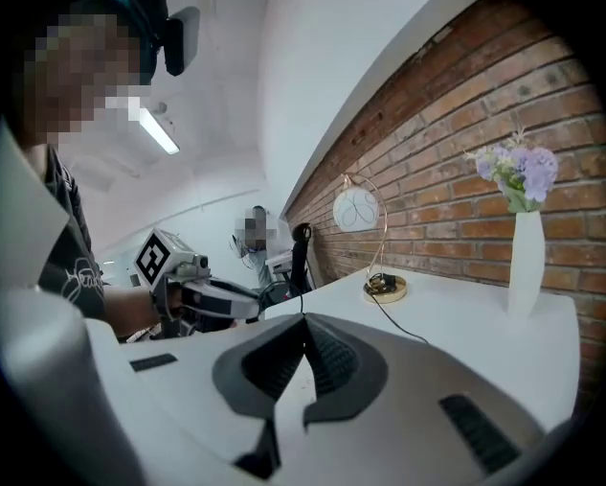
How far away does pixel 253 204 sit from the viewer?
2.79 meters

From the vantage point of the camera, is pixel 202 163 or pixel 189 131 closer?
pixel 189 131

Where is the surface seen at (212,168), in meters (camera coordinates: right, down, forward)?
(-1.945, -1.594, 2.588)

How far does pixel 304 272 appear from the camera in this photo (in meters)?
1.42

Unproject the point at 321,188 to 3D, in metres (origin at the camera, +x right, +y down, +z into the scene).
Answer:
(0.143, -0.431, 1.089)

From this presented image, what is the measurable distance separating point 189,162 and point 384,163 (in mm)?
3752

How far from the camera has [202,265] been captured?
0.21 m

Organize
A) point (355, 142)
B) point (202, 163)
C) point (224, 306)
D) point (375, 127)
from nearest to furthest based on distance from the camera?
1. point (224, 306)
2. point (375, 127)
3. point (355, 142)
4. point (202, 163)

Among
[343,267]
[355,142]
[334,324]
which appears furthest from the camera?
[343,267]

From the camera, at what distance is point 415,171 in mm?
384

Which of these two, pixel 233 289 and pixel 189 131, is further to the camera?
pixel 189 131

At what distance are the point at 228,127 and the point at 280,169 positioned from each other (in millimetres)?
1760

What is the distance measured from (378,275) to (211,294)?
513mm

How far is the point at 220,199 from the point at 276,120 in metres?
2.08

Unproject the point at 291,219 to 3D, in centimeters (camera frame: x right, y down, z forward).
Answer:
(-19.5, -40.7, 242.2)

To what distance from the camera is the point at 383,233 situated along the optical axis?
2.056 ft

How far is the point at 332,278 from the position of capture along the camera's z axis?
1.41m

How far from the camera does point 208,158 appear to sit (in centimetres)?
256.4

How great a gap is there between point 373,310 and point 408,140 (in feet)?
1.86

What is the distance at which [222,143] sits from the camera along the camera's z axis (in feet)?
7.87

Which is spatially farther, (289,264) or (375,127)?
(289,264)

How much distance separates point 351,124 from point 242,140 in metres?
2.95

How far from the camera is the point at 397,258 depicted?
0.58 meters
